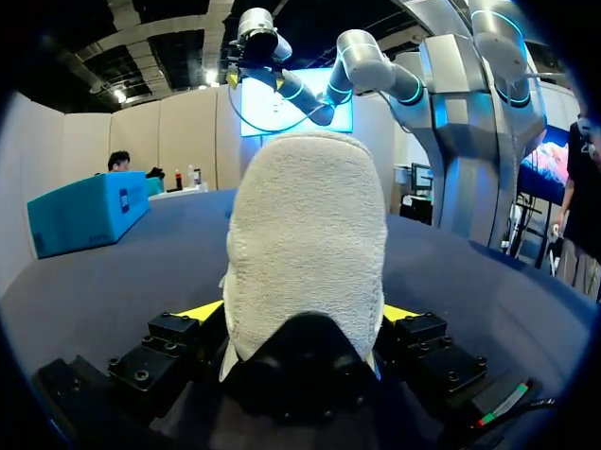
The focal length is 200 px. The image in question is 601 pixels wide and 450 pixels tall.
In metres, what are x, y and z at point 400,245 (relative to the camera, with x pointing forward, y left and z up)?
(0.289, -0.160, -0.032)

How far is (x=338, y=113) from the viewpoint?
5.041 feet

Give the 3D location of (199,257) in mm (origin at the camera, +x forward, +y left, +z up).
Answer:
(245, 137, -44)

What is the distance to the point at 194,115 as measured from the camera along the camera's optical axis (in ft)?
5.882

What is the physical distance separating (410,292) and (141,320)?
0.256 metres

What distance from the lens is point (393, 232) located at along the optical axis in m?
0.350

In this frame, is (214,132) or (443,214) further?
(214,132)

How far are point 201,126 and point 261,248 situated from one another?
7.779ft

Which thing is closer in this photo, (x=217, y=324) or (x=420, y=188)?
(x=217, y=324)

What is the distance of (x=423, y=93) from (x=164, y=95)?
5526 millimetres

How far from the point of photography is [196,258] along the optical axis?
0.795 ft

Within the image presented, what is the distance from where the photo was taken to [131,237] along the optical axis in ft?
0.993

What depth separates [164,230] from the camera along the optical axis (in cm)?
35.6

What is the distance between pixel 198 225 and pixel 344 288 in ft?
1.324

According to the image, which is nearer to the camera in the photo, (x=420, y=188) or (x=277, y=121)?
(x=277, y=121)

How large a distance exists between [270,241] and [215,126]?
7.588 ft

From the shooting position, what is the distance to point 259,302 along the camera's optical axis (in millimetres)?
60

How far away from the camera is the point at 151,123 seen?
169.1 cm

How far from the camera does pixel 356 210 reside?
0.059 metres

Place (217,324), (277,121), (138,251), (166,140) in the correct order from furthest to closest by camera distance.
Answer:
(166,140)
(277,121)
(138,251)
(217,324)

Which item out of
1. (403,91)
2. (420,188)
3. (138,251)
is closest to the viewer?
(138,251)

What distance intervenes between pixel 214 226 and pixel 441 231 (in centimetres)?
48.4

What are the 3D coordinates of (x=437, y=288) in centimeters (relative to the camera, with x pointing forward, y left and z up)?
(17.0, -14.8, -6.8)
